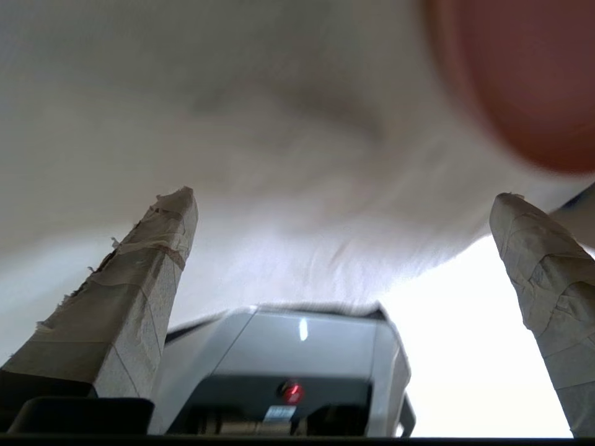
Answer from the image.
Range to the plate @ (559, 80)? Answer in mm. Use a full sentence. The camera sees the plate @ (559, 80) at a depth of 208 mm.
distance from camera to the point at (315, 213)? Answer in mm. Use a full sentence. In camera coordinates, the point at (315, 213) has a depth of 254 mm.
Distance of the white cloth @ (225, 123) from the lens? Answer in mm. Use a full sentence. The white cloth @ (225, 123) appears at a camera distance of 185 mm.
